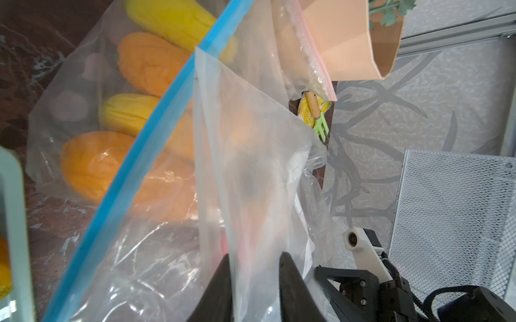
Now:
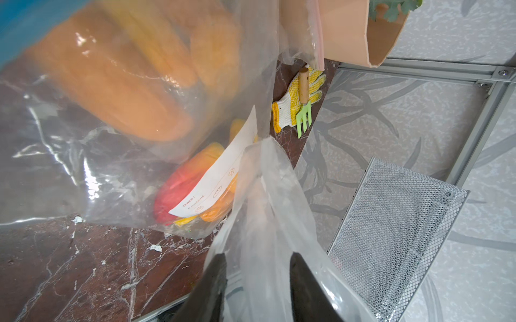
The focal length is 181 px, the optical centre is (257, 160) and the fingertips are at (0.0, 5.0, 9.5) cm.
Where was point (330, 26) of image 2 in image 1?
[332, 61]
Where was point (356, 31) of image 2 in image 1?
[362, 59]
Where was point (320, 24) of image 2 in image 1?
[322, 60]
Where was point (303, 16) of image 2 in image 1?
[302, 59]
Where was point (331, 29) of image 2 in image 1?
[334, 62]
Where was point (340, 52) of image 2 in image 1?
[347, 76]
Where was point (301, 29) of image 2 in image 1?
[303, 70]
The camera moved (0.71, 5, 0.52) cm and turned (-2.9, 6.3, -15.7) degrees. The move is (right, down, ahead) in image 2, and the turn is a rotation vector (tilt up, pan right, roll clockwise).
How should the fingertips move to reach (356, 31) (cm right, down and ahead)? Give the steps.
Match in image 1: (362, 59)
Lens distortion: small
Corrected for the turn = (362, 59) rotated by (2.9, -6.3, 15.7) degrees = (362, 82)
Disparity in y = 82 - 31 = 51 px
Pixels from centre = 82 - 160 = -78 px
Depth = (focal length * move down - pixels from centre * move ahead) / disparity = (181 * 5 - (-78) * 0.52) / 51 = (905 - (-40.56)) / 51 = 945.56 / 51 = 18.5 cm
Right of the camera ~ 10.2 cm
Down from the camera ~ -12.4 cm
From the fingertips = (right, down, depth) - fingertips = (10.2, -12.4, 18.5) - (0.0, 5.0, 9.5) = (10.2, -17.4, 9.0) cm
Between the fingers? no
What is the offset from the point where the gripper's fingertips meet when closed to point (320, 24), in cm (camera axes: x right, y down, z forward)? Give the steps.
Match in image 1: (322, 60)
Lens distortion: small
Corrected for the turn = (322, 60) rotated by (2.9, -6.3, 15.7) degrees = (327, 71)
Disparity in y = 71 - 24 = 47 px
Pixels from centre = 71 - 160 = -89 px
Depth = (focal length * move down - pixels from centre * move ahead) / disparity = (181 * 5 - (-89) * 0.52) / 47 = (905 - (-46.28)) / 47 = 951.28 / 47 = 20.2 cm
Right of the camera ~ 7.1 cm
Down from the camera ~ -14.3 cm
From the fingertips = (right, down, depth) - fingertips = (7.1, -14.3, 20.2) - (0.0, 5.0, 9.5) = (7.1, -19.3, 10.7) cm
Between the fingers? no
